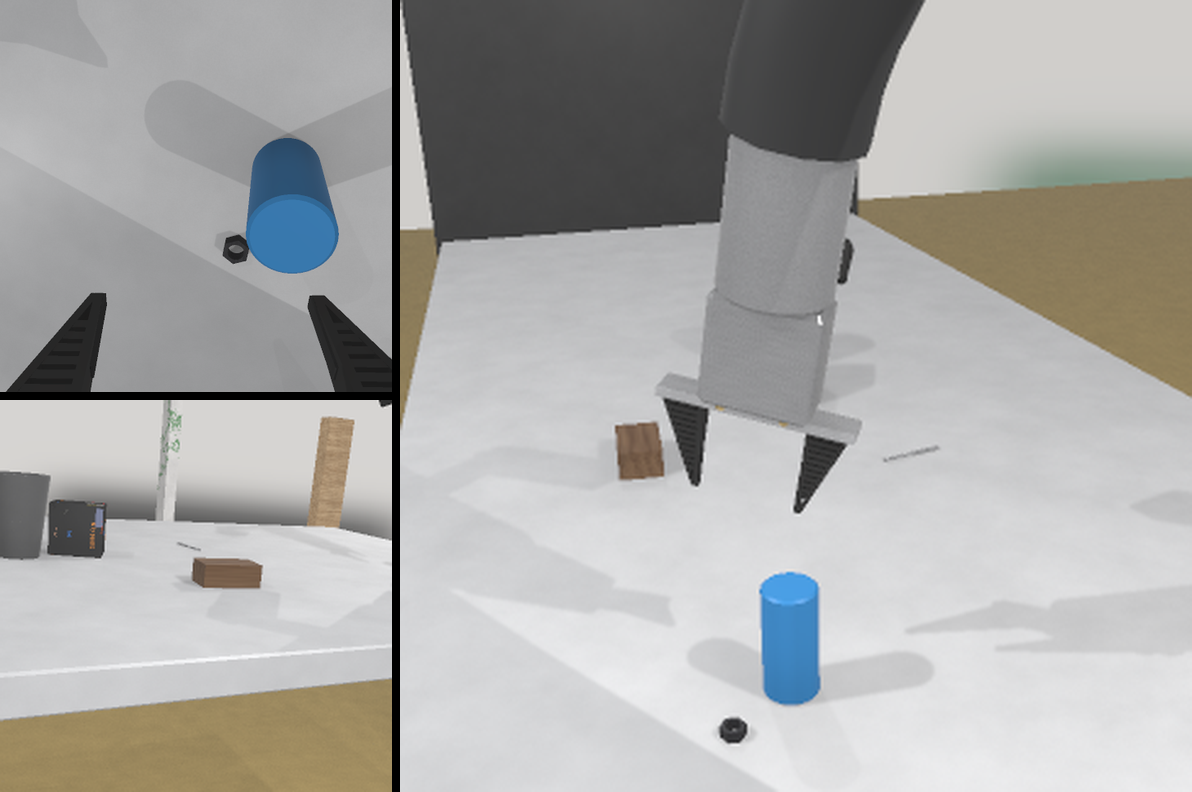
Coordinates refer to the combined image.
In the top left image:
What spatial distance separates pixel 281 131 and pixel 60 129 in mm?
113

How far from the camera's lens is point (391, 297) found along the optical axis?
25.6 cm

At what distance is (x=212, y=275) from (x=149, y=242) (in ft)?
0.13

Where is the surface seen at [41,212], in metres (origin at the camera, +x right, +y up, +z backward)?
(-0.088, -0.009, -0.265)

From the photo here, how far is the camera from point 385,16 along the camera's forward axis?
0.660ft

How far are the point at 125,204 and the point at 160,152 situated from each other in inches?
1.44

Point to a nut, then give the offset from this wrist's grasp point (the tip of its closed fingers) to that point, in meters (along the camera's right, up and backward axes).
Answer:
(233,256), offset (0.017, -0.004, -0.127)

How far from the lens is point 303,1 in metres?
0.20

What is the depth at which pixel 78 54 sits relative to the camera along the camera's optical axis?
22.6 cm

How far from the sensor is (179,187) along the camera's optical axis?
24.7cm

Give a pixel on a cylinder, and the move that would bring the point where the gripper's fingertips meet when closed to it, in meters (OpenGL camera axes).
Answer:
(290, 208), offset (0.030, 0.024, -0.040)

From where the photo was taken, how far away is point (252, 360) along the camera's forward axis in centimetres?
28.7

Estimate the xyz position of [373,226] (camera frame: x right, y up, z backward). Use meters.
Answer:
(0.088, -0.015, -0.241)

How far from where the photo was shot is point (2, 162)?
0.26m

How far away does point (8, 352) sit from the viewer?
1.037 feet
